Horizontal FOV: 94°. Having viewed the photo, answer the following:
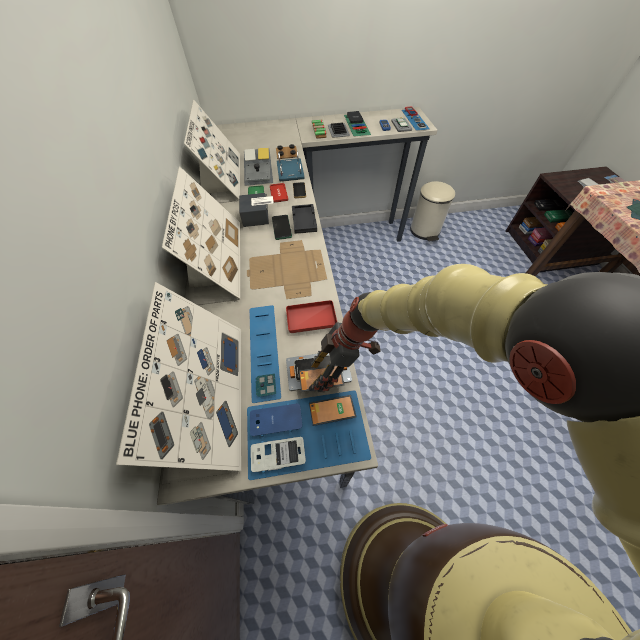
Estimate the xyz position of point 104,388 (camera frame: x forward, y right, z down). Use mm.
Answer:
(586, -425, 135)

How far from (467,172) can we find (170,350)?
100.45 inches

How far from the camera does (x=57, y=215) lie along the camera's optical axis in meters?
0.526

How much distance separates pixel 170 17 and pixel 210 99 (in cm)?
36.4

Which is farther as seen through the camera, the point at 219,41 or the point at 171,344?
the point at 219,41

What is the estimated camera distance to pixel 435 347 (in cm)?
188.2

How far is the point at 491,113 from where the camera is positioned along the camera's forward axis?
200.2cm

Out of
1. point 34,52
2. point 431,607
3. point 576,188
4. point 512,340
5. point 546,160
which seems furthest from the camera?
point 546,160

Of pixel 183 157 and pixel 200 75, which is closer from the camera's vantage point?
pixel 183 157

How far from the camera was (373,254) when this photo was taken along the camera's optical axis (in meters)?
2.359

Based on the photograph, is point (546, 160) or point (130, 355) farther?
point (546, 160)

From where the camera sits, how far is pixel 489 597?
49.1 cm

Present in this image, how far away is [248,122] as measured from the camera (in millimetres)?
1818

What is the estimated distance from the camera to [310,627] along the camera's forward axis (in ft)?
3.891

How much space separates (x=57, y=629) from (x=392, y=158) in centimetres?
253.1

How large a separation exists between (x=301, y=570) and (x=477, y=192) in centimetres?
285.7

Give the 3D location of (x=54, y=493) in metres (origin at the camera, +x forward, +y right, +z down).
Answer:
(0.445, -0.398, 0.260)

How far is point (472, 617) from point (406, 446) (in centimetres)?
111.5

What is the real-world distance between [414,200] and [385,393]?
5.463 feet

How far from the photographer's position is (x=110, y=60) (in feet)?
2.560

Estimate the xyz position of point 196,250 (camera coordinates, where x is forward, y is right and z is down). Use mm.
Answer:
(938, -390, -220)

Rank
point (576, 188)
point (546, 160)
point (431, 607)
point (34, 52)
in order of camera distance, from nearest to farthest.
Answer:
point (431, 607), point (34, 52), point (576, 188), point (546, 160)

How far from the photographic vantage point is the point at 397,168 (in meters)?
2.224
